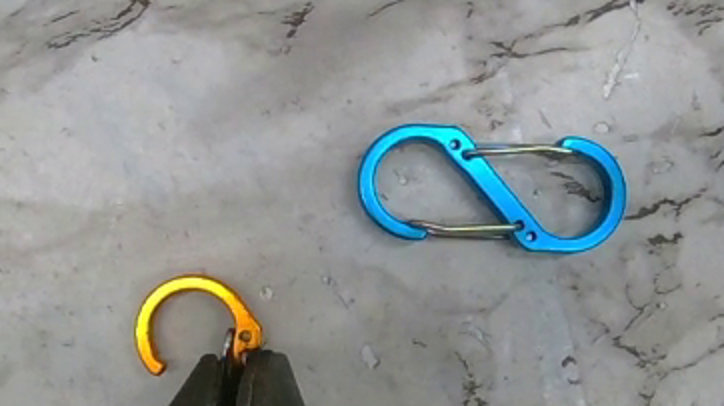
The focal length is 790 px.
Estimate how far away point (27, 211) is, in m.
0.15
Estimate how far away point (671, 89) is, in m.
0.15
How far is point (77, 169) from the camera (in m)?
0.15
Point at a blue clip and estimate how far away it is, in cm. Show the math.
Pixel: (473, 155)
Opposite edges: (359, 176), (625, 200)
Size in pixels = sqrt((625 - 359)**2 + (200 - 176)**2) = 267 px
Real size ~ 5.1 cm
Distance from the camera = focal length * real size / size in pixels = 790 * 5.1 / 267 = 15.1 cm
